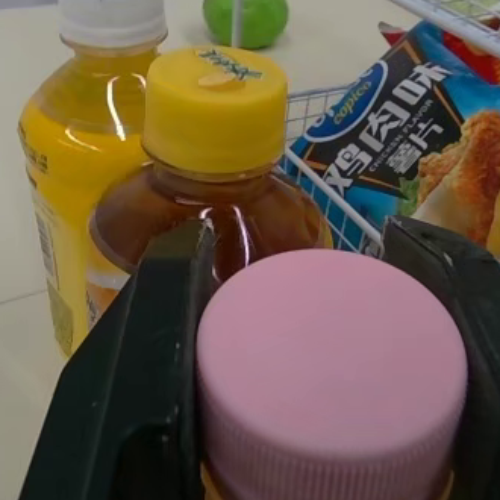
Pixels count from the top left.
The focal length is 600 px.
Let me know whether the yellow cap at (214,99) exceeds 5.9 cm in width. No.
